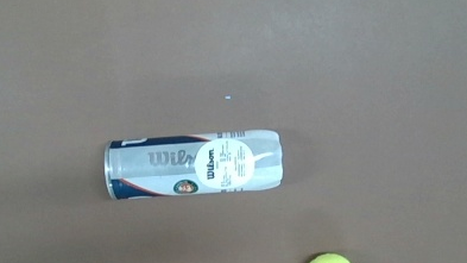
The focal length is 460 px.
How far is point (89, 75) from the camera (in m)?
0.59
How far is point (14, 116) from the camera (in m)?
0.60
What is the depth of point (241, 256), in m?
0.64
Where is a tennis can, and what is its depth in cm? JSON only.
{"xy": [193, 164], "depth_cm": 54.6}
